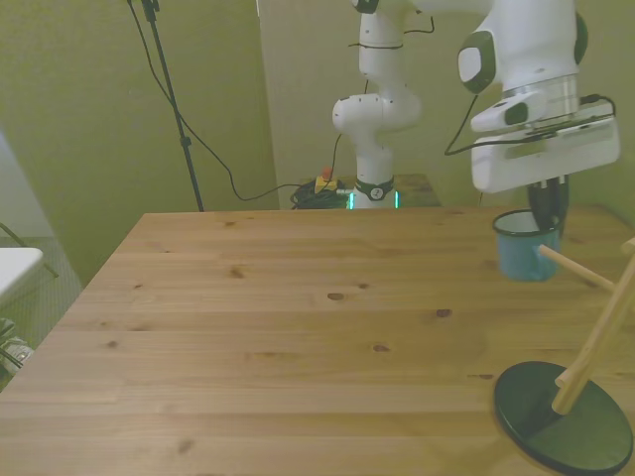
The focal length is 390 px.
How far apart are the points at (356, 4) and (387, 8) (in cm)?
6.7
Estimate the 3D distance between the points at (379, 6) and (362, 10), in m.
0.04
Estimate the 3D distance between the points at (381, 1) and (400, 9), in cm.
5.5
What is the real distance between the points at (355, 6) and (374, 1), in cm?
4.5
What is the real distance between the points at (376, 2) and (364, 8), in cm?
2.7
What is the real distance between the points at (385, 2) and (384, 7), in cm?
1.3
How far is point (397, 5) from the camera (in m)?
0.84
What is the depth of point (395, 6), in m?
0.84
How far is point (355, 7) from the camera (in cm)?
85.0
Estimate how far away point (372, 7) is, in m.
0.83
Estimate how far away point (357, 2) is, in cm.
83.0
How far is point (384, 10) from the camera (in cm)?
85.1
